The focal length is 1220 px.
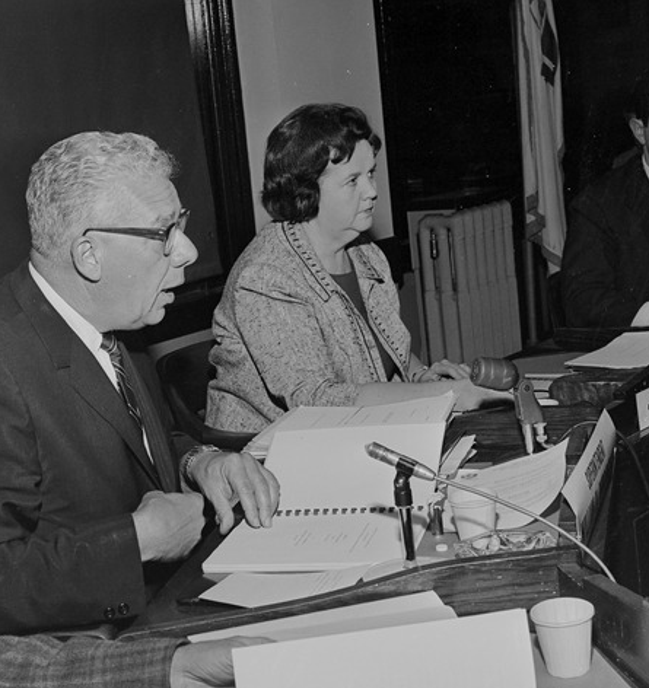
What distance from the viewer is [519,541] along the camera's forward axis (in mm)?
1865

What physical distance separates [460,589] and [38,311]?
2.67ft

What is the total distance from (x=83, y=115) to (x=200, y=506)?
26.2 inches

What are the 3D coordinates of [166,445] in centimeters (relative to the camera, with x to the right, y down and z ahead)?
(-29, 19, 223)

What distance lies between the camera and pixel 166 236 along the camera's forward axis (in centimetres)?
200

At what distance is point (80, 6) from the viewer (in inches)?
77.5

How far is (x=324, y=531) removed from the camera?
1972 millimetres

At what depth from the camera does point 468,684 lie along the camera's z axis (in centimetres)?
167

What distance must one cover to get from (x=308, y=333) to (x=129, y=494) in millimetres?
447

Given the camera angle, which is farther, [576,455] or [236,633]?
[576,455]

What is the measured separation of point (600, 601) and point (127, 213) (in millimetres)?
945

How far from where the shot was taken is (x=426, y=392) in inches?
86.9

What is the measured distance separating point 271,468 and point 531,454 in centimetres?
48

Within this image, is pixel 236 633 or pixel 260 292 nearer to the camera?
pixel 236 633

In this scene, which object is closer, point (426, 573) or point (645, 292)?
point (426, 573)

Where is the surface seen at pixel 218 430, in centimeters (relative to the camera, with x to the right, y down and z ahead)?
(-20, 16, 229)

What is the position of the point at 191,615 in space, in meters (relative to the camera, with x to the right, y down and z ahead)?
(-0.19, 0.40, 1.79)

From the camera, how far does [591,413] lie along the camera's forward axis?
2389 mm

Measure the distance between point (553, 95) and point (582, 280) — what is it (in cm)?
34

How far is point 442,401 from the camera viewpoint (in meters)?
2.17

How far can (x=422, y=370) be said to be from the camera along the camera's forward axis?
2190 millimetres
